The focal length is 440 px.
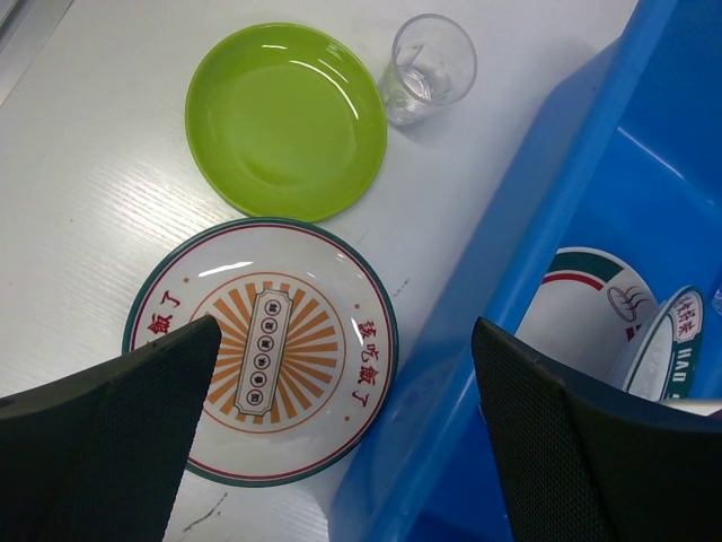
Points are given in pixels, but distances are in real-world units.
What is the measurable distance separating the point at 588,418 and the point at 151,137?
0.34 meters

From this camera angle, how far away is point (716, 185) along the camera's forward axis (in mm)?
427

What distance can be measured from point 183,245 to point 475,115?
26.9cm

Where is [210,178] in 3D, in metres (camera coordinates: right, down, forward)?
(-0.110, -0.070, 0.323)

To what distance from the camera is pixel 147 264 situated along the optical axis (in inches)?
12.83

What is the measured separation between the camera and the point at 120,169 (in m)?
0.32

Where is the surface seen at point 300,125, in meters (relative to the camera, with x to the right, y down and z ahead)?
(-0.048, -0.118, 0.350)

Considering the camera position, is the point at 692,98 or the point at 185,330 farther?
the point at 692,98

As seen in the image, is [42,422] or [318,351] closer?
[42,422]

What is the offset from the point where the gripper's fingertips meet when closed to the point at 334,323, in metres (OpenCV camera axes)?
(-0.015, 0.022, 0.209)

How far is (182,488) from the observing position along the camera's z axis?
0.33 metres

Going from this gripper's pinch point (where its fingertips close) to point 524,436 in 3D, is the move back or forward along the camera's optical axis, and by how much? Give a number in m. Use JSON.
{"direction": "back", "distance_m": 0.049}

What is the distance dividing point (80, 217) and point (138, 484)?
0.28 m

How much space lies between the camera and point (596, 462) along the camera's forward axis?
0.07 metres

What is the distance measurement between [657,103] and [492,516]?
391mm

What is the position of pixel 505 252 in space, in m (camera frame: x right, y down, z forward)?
(0.086, -0.013, 0.263)

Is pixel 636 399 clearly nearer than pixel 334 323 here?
Yes

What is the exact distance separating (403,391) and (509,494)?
217 millimetres

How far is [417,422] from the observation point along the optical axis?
24.9 centimetres

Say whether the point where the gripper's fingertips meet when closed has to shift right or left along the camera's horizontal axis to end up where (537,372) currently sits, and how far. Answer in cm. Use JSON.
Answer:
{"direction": "right", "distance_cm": 4.4}

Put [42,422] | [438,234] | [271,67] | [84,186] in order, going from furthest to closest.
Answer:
[438,234] → [271,67] → [84,186] → [42,422]

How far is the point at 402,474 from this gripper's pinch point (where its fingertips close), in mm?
122

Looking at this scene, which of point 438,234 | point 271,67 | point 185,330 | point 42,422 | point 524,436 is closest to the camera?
point 42,422

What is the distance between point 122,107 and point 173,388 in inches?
11.37

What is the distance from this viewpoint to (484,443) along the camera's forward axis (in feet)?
1.27

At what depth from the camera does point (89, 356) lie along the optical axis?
1.039ft

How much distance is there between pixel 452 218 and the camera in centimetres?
38.7
